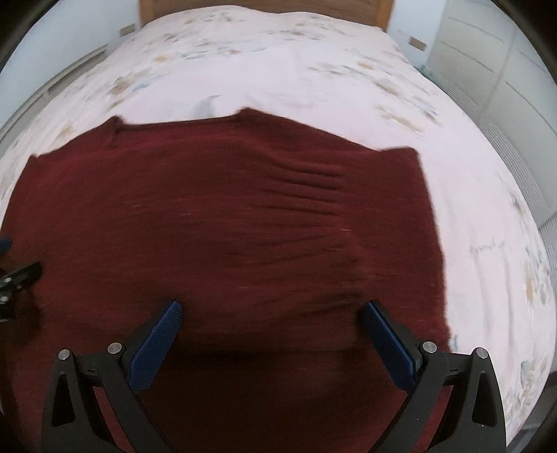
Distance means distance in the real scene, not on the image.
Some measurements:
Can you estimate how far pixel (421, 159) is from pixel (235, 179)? 224 mm
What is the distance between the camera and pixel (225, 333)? 101 mm
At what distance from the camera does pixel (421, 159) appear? 205 mm
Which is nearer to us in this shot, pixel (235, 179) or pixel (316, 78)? Pixel (235, 179)
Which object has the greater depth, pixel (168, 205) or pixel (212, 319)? Pixel (168, 205)
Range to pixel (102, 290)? 104 mm
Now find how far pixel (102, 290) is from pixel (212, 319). 80 mm
